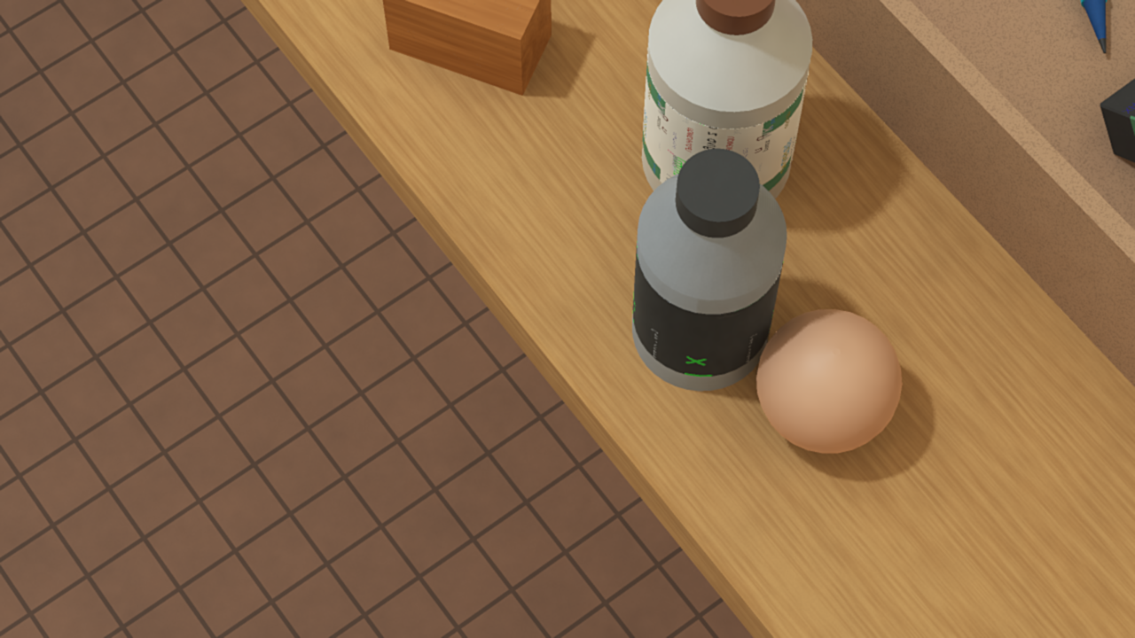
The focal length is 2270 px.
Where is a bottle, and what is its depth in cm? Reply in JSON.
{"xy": [707, 272], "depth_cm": 83.6}
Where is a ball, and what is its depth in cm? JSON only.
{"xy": [829, 381], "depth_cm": 86.4}
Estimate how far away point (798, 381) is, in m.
0.868
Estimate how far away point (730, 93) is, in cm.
86.5
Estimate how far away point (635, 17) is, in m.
0.996
